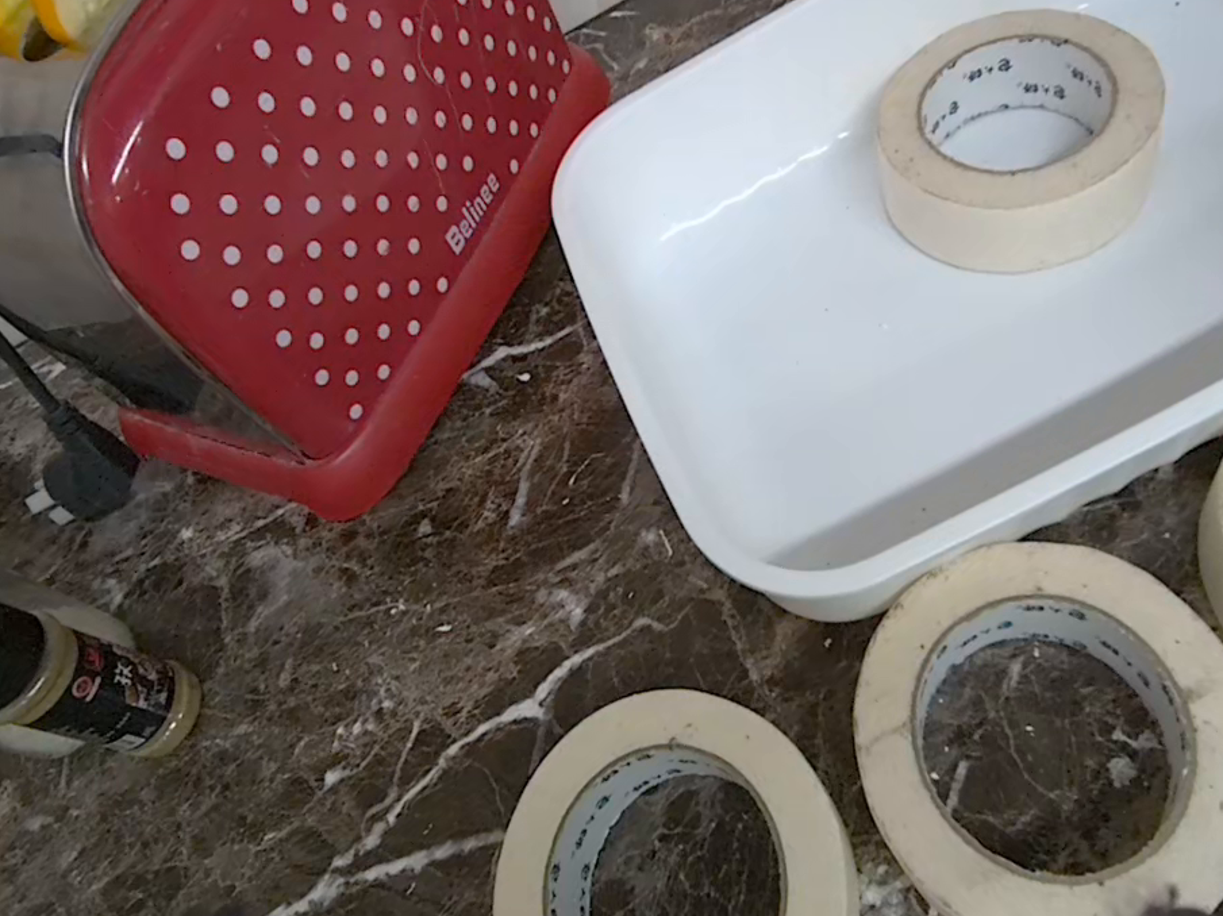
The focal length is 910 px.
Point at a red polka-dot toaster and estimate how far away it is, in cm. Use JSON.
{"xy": [335, 104], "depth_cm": 35.4}
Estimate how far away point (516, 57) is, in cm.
44.0
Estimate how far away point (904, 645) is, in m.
0.297
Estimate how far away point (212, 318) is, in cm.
33.1
